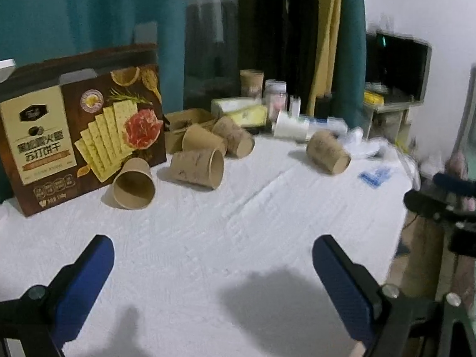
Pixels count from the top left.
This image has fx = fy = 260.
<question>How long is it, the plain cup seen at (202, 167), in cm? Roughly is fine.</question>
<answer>Around 10 cm</answer>
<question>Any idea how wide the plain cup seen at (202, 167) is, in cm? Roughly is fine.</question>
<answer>Around 6 cm</answer>
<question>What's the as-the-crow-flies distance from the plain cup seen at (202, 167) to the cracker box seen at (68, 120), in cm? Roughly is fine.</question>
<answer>Around 25 cm</answer>
